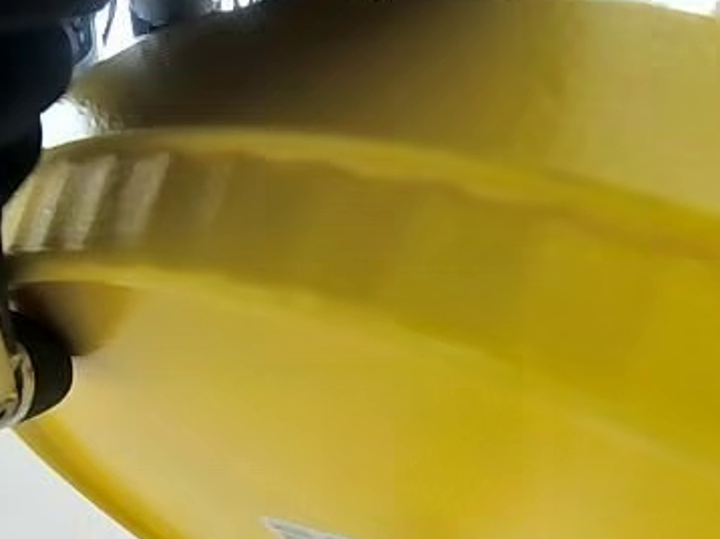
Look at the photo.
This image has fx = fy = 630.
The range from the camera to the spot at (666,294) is 2.1in.
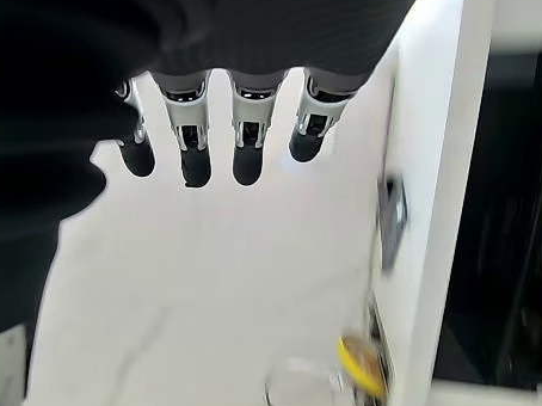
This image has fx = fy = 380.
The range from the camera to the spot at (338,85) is 4.8in.
